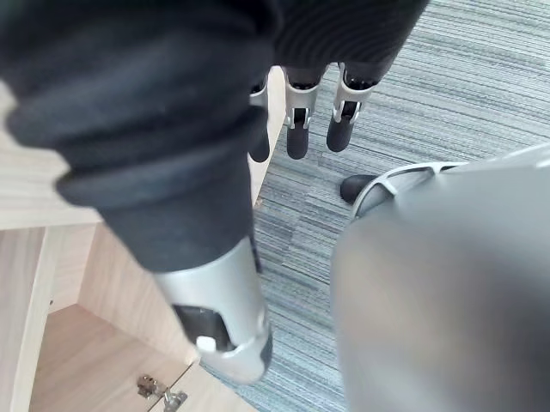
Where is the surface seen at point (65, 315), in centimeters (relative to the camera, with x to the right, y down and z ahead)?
(-49.2, 24.5, 64.0)

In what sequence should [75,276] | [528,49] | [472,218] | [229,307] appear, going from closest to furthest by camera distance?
[229,307], [472,218], [528,49], [75,276]

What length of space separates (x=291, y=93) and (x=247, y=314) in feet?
0.398

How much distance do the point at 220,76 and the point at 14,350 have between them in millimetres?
311

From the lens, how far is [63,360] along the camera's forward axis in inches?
20.53

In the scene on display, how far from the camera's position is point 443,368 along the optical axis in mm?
126

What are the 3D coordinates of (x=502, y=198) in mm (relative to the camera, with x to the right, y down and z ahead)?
(140, -10, 155)

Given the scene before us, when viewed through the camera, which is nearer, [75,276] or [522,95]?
[522,95]

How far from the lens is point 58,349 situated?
0.540 m

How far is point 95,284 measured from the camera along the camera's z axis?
0.680m

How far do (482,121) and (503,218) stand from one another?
1.666 ft

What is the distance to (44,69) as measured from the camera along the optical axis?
35 mm

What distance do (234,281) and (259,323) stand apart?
18 millimetres

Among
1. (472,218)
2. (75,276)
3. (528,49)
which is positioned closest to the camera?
(472,218)

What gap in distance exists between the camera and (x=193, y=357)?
2.095 feet

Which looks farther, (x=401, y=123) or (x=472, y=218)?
(x=401, y=123)

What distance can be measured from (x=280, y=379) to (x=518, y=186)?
664mm

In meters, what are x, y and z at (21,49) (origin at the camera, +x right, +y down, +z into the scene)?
(-0.033, -0.022, 0.034)

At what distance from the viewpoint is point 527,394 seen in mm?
97

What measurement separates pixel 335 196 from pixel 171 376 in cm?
54.3

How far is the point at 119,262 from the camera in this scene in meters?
0.661

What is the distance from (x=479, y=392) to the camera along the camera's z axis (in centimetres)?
11.0

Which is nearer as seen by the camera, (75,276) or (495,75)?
(495,75)
